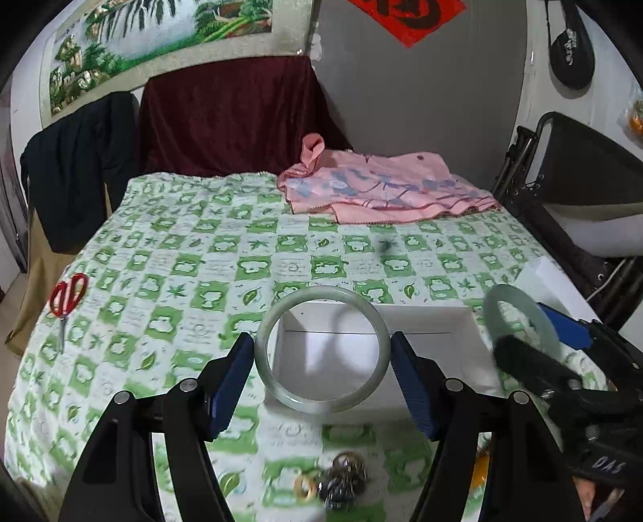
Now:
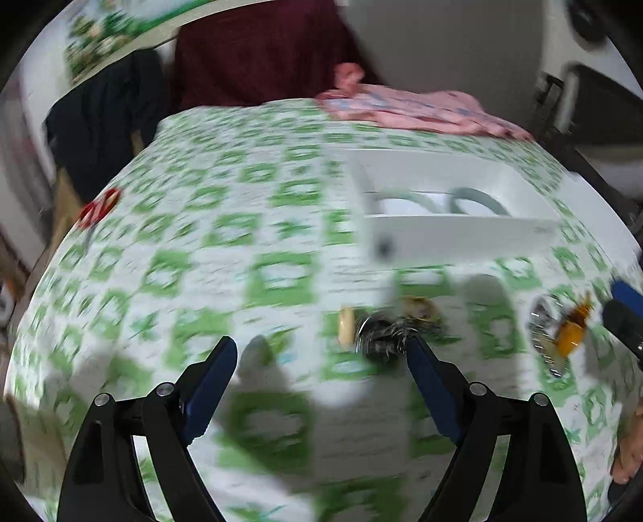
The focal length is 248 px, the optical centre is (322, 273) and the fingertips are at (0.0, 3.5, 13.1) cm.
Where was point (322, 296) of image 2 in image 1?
[265, 447]
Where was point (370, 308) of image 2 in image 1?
[305, 458]
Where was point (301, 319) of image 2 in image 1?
[249, 464]
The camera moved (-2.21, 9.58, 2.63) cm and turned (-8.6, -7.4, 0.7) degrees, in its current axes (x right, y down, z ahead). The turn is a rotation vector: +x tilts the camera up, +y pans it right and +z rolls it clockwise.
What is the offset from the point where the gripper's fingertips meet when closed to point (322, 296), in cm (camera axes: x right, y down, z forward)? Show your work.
Same point in image 1: (265, 447)
Lens distortion: too large to triangulate
Estimated depth: about 14.8 cm
Right of the camera = (x - centre x) * depth / focal length = (322 - 322) * 14.8 / 248 = 0.0 cm
Down from the camera = (y - centre y) * depth / focal length = (296 - 273) * 14.8 / 248 = 1.4 cm
Offset = (right, down, depth) - fingertips = (0.0, 1.4, 14.8) - (0.0, 3.5, 13.1) = (0.0, -2.1, 1.7) cm
Between the fingers? no
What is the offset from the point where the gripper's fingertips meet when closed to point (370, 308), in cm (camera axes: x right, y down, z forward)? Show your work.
Same point in image 1: (305, 458)
Lens distortion: too large to triangulate
Estimated depth: about 14.2 cm
Right of the camera = (x - centre x) * depth / focal length = (370 - 322) * 14.2 / 248 = 2.7 cm
Down from the camera = (y - centre y) * depth / focal length = (308 - 273) * 14.2 / 248 = 2.0 cm
Offset = (right, down, depth) - fingertips = (2.7, 2.0, 14.2) - (0.0, 3.5, 13.1) = (2.7, -1.5, 1.1) cm
Between the fingers? maybe
